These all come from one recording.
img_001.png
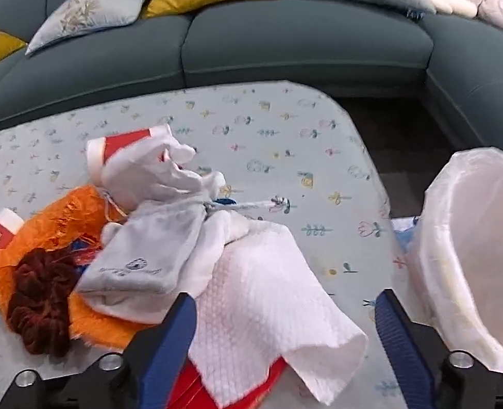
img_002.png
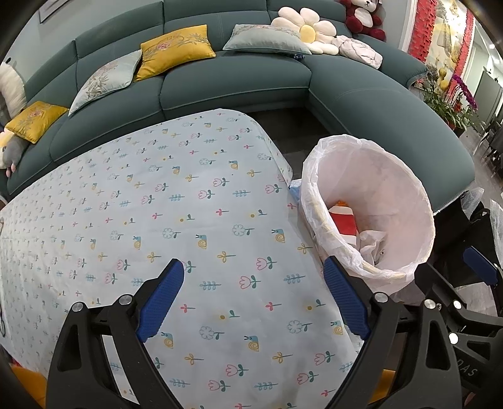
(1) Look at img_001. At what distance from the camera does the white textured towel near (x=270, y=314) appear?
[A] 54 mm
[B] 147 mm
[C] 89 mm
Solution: [B] 147 mm
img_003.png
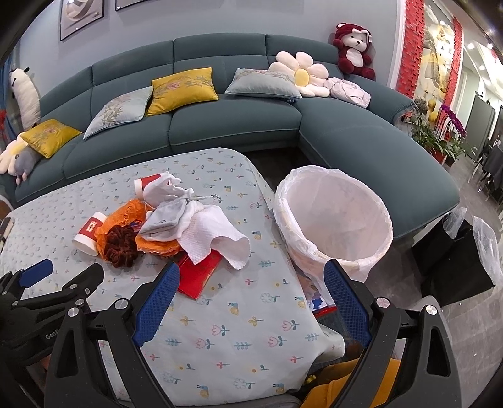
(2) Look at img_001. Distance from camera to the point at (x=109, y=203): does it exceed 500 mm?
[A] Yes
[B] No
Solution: [B] No
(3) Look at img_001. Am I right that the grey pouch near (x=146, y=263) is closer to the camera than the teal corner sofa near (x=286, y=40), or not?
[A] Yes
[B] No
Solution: [A] Yes
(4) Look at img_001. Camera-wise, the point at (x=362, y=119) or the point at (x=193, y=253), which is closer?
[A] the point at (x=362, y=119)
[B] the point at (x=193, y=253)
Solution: [B] the point at (x=193, y=253)
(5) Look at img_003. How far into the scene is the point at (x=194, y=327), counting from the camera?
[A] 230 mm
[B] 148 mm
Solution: [A] 230 mm
